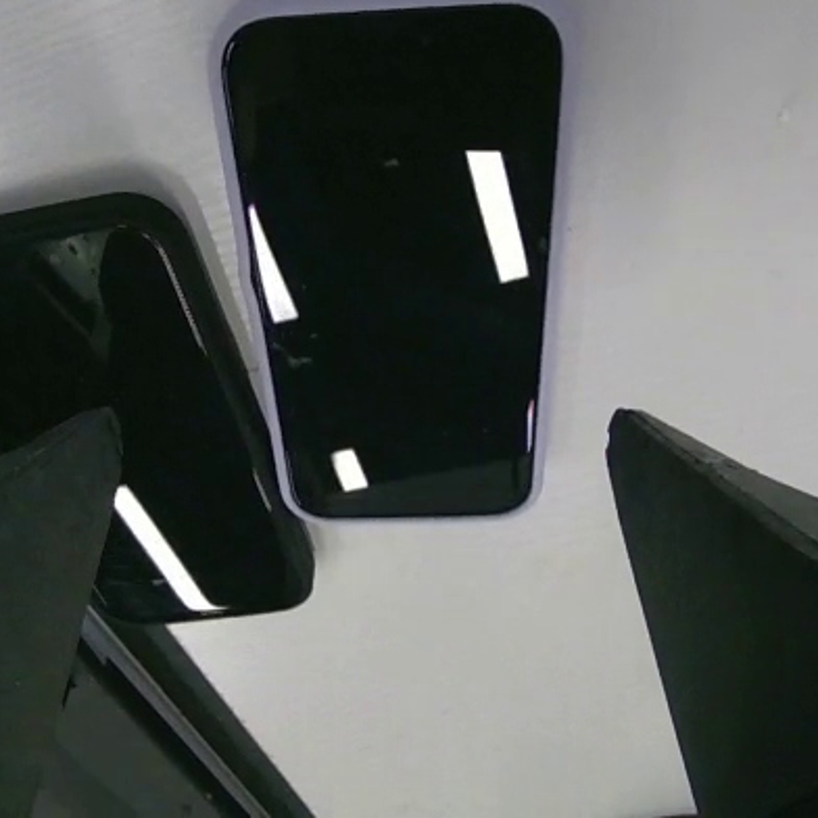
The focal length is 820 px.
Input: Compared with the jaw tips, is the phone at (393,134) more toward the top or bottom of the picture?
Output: top
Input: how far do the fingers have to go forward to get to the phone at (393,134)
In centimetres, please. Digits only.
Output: 5.9
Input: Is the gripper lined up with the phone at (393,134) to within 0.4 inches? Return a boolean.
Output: false
